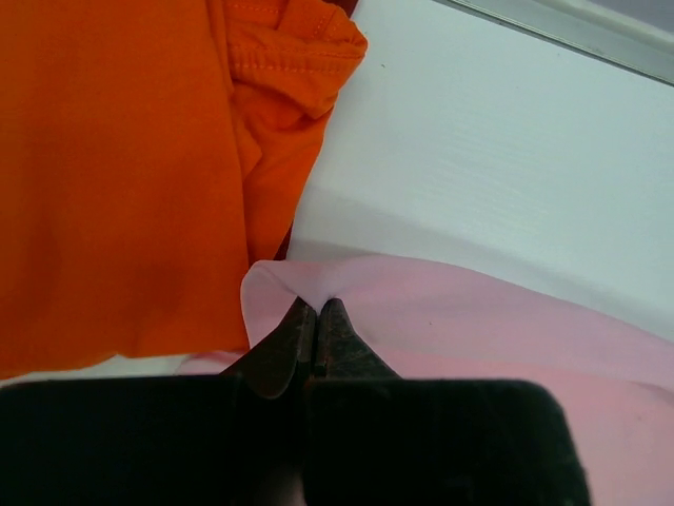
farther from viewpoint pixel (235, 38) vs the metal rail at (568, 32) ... metal rail at (568, 32)
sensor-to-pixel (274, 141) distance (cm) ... 19.2
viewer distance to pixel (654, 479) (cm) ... 26.4
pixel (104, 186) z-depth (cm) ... 16.3
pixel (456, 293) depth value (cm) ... 21.6
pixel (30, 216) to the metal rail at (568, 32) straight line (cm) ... 31.8
